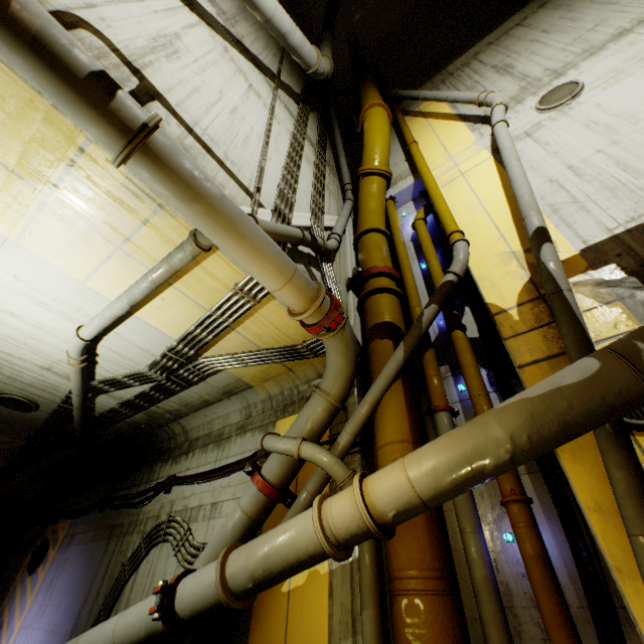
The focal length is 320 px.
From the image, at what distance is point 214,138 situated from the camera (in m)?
4.95

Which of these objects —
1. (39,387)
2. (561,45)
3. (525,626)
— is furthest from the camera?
(561,45)

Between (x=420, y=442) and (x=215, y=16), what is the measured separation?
9623 mm

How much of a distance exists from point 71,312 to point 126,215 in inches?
94.7

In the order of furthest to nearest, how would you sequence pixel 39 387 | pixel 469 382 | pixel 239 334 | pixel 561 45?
pixel 561 45 > pixel 39 387 > pixel 239 334 > pixel 469 382

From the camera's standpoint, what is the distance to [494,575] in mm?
3285

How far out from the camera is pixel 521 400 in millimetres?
2791

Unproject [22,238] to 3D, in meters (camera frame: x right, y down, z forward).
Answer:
(-3.95, -1.10, 4.25)

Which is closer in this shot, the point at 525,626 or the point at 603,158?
the point at 525,626

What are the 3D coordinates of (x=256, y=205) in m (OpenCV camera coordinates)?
(-0.99, -1.75, 4.85)

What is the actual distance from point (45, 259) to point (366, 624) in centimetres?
601

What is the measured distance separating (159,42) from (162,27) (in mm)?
533

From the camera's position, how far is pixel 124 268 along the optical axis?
457cm

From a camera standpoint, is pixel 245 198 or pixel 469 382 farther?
pixel 245 198

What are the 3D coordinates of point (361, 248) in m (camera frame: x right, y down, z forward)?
(0.94, -1.75, 7.63)

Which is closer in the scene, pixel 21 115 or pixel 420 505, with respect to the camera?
pixel 420 505

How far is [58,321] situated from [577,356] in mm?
7428

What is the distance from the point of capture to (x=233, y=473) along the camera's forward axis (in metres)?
6.25

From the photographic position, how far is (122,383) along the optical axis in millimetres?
6574

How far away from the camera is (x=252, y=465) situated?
4.89m

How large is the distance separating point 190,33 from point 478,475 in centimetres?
804

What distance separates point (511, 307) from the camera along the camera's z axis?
4.68 metres

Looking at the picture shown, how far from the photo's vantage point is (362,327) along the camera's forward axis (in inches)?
278
